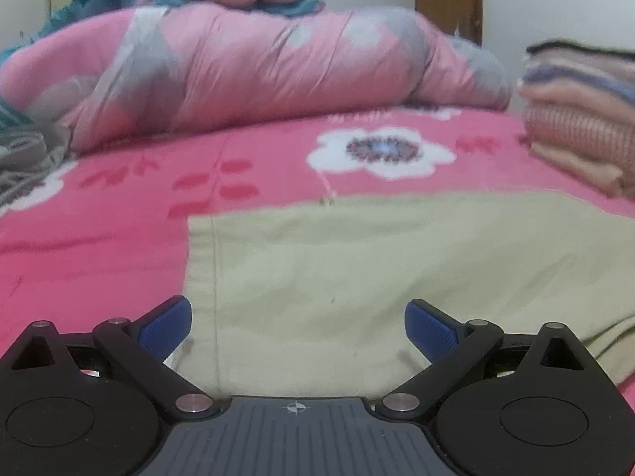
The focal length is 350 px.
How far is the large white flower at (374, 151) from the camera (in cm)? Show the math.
Real size: about 21.5 cm
Edges: (318, 146), (455, 159)
Size in pixels = sqrt((455 - 318)^2 + (159 - 146)^2) = 138 px
Depth = focal length * real size / size in pixels = 350 * 21.5 / 138 = 54.5 cm
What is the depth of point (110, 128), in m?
0.547
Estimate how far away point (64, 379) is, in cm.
6.0
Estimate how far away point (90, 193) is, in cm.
41.1
